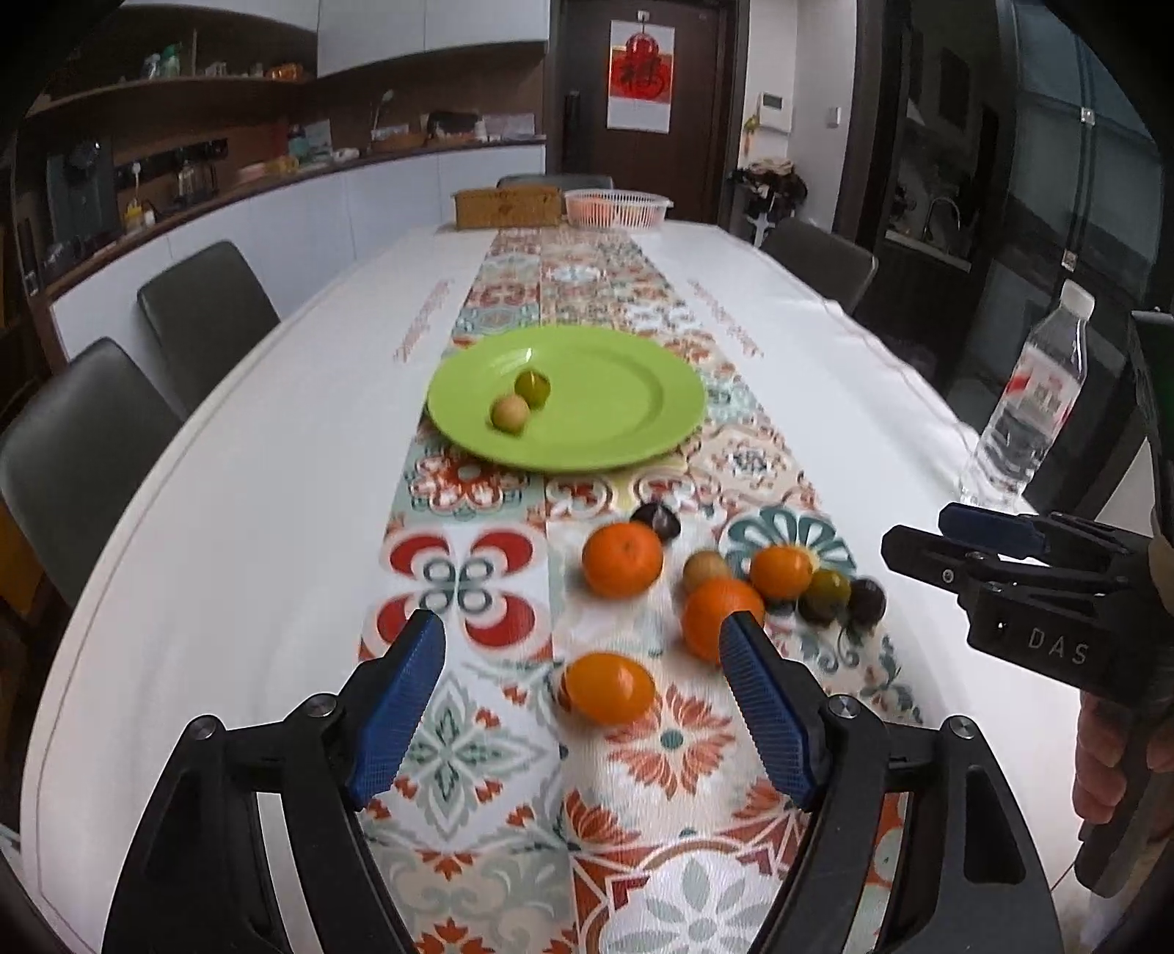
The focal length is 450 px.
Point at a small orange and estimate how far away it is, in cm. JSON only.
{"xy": [621, 555], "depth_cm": 21.6}
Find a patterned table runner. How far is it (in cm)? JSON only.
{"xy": [532, 829], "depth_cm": 14.8}
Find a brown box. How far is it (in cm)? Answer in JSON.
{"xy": [519, 207], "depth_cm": 89.7}
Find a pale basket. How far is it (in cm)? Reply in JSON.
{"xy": [588, 207], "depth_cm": 89.9}
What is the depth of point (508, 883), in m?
0.130
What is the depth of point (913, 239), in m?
1.566
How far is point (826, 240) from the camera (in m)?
0.684
